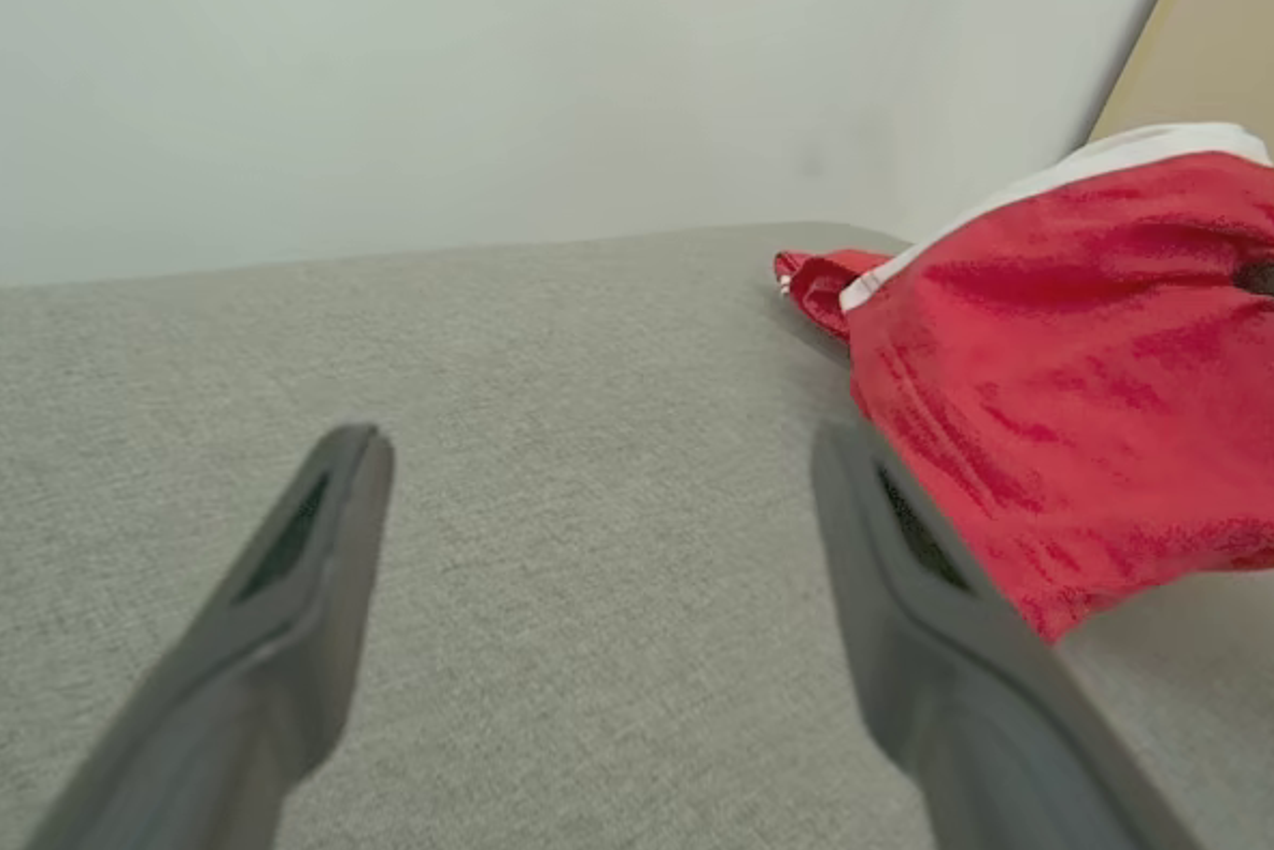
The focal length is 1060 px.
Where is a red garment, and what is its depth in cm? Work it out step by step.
Location: (1152, 431)
Edge pixels: (1110, 168), (1216, 569)
Size in pixels = √((1216 - 1110)² + (569 - 168)²) = 415 px
Physical size ≈ 12.3 cm
Distance = focal length · physical size / size in pixels = 1060 · 12.3 / 415 = 31.4 cm
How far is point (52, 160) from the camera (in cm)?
53.5
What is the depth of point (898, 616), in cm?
7.8
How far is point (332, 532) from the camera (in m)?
0.09
